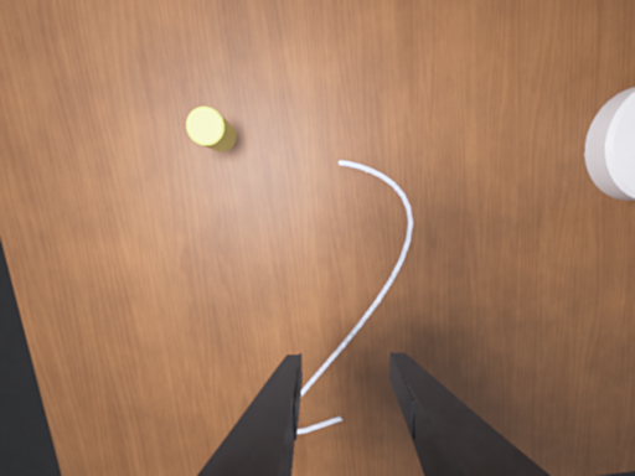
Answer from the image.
In this image, the depth of pixel (557, 35) is roughly 23.3cm.
From the lens, the cylinder at (210, 129) is about 19.8cm away.
Pixel (158, 140) lies at roughly 23.4cm from the camera.
Measured from the camera, pixel (249, 61) is 22.8cm away.
Between pixel (464, 120) and pixel (567, 460), the one that lies farther from the camera is pixel (567, 460).
Along the camera's viewing axis, pixel (166, 396) is 26.7cm out.
The distance from the camera to pixel (273, 127) is 23.6cm.
Between the cylinder at (210, 129) and pixel (567, 460), the distance is 42.5cm.
